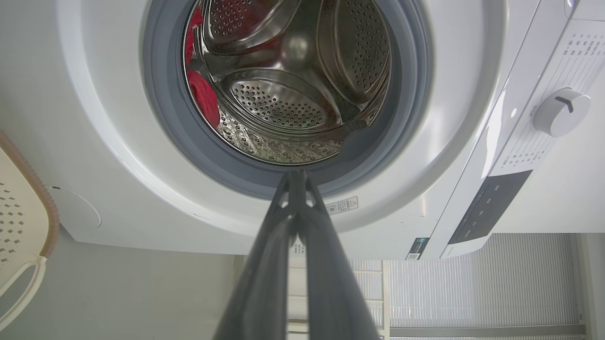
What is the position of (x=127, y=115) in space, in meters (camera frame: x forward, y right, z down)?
(0.313, -0.236, -0.065)

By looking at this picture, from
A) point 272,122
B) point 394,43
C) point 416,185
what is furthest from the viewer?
point 272,122

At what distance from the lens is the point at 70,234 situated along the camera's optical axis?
480 mm

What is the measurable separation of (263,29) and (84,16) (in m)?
0.400

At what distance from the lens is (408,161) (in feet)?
1.078

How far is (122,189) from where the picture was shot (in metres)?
0.364

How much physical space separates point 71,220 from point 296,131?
56.8cm

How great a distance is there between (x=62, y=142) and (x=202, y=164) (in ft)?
0.644

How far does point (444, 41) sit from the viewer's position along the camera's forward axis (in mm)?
244

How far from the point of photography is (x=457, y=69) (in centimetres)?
25.8

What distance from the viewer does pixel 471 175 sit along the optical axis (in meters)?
0.320

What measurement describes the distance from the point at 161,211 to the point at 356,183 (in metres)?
0.322

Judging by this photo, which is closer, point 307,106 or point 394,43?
point 394,43

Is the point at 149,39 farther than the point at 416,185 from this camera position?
No

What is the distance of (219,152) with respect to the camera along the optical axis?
38.0cm

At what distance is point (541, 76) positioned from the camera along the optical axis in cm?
24.3

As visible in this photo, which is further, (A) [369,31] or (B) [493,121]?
(A) [369,31]

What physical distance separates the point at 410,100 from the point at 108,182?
0.452 metres

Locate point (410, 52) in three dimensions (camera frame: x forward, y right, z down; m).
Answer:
(0.251, 0.120, -0.121)

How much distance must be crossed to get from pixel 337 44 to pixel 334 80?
89 millimetres

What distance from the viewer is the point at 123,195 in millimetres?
373

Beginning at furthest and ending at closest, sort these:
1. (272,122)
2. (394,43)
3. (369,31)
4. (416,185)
(272,122) → (369,31) → (416,185) → (394,43)

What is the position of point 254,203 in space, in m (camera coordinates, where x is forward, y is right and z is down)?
(0.395, -0.079, 0.068)
